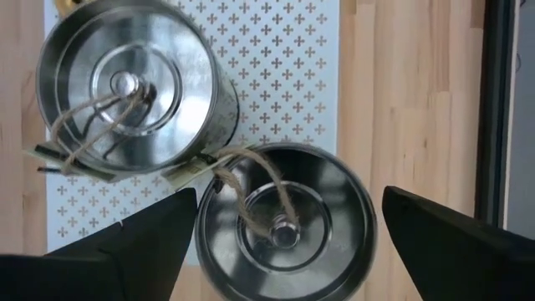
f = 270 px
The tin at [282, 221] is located 1.0cm from the end effector's fingertips.
